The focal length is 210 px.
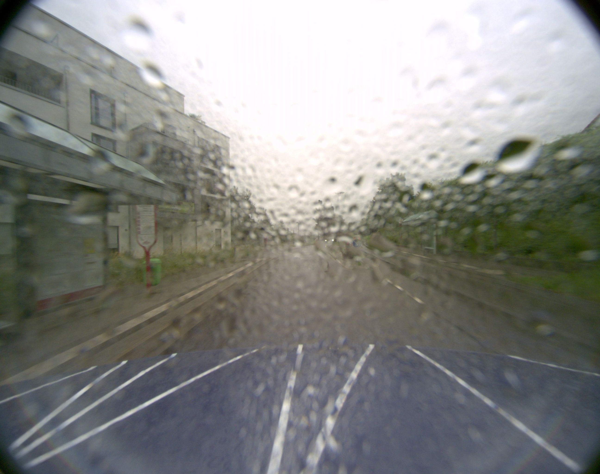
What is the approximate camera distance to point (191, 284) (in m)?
7.65

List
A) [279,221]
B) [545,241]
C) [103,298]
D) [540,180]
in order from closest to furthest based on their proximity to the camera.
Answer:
[103,298]
[545,241]
[540,180]
[279,221]

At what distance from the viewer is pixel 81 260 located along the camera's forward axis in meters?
4.08

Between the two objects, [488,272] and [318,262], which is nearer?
[488,272]

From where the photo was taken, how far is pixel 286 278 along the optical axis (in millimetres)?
8579

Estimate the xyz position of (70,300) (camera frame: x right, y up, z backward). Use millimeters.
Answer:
(-4253, -1133, -3878)

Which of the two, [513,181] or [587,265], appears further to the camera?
[513,181]

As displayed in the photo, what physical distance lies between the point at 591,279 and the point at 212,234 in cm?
2451

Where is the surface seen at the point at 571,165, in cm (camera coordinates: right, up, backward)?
(1117, 305, -869)

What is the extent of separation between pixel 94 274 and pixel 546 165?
55.9ft

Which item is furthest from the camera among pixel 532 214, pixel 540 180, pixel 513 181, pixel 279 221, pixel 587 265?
pixel 279 221

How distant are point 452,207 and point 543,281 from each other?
1247 cm

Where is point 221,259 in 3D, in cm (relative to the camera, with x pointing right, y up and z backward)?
(-549, -135, -1443)

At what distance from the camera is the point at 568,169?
29.0 feet

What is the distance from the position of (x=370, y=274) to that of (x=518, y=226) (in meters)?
9.31

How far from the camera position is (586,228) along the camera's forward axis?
7.55m

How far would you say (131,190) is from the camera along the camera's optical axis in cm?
341

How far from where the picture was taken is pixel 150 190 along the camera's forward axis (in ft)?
12.4

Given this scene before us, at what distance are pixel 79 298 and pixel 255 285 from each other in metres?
4.49

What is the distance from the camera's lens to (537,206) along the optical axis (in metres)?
10.2

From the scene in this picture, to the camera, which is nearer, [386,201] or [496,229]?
[496,229]

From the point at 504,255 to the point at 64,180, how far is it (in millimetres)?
14499

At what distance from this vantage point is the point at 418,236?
22.0 meters
